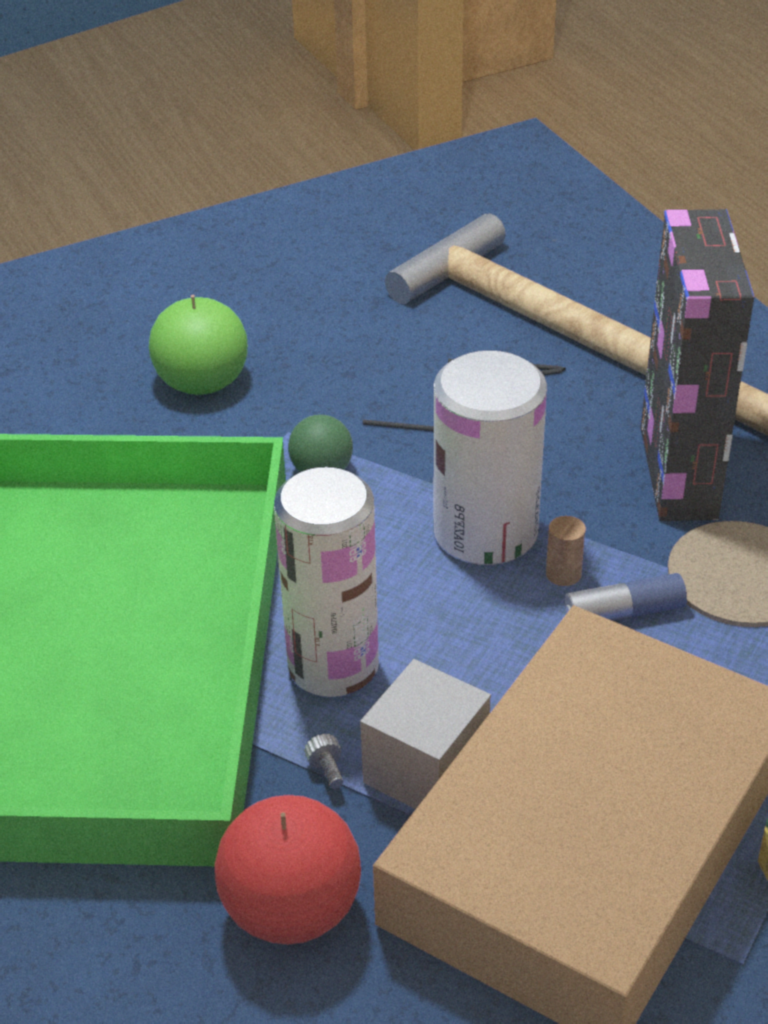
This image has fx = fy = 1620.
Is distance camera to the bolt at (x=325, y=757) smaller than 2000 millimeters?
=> Yep.
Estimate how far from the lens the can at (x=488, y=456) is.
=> About 942 millimeters.
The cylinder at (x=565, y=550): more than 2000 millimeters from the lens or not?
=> Nope.
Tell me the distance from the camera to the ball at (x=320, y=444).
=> About 1039 millimeters.
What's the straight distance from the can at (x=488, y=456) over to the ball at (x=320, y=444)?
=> About 141 millimeters.
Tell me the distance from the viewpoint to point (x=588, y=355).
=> About 1169 millimeters.
